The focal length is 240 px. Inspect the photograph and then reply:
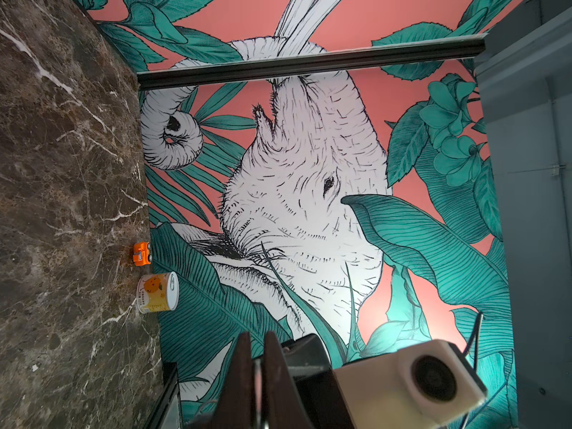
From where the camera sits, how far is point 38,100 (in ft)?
0.85

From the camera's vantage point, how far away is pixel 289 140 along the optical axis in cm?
68.1

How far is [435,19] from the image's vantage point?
0.63 metres

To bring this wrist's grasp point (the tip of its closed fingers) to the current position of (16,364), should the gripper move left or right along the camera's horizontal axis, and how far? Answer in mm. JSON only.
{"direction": "left", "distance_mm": 257}

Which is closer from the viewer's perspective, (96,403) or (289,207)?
(96,403)

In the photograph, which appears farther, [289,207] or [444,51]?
[444,51]

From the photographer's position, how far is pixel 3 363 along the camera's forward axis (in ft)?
0.66

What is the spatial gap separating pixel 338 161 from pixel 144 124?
0.56 meters

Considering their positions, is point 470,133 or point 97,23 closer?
point 97,23

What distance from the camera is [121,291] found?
15.97 inches

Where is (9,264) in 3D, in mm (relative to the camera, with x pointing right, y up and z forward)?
(-281, -48, 211)

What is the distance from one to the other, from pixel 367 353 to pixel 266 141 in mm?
614

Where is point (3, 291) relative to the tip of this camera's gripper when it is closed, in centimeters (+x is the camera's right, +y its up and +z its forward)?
(-26.4, -2.4, 10.9)

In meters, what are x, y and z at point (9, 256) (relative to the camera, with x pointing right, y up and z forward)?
(-0.283, -0.041, 0.213)

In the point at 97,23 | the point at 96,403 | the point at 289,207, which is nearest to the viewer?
the point at 96,403

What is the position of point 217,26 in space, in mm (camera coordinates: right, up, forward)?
(-152, 390, 506)

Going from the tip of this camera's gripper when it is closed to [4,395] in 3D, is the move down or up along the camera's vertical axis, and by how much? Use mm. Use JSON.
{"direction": "down", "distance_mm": 114}

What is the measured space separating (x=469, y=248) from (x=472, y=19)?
1.813 ft

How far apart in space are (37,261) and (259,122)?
559mm

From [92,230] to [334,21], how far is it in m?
0.65

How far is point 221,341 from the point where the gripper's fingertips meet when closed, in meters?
0.65

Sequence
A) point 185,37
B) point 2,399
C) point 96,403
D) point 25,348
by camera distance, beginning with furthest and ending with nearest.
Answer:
point 185,37 > point 96,403 > point 25,348 > point 2,399

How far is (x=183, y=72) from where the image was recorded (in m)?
0.62

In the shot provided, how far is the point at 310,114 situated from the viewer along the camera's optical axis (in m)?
0.69

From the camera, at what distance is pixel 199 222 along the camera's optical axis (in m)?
0.65

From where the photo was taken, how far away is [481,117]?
74.8cm

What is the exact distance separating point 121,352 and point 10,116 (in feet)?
1.20
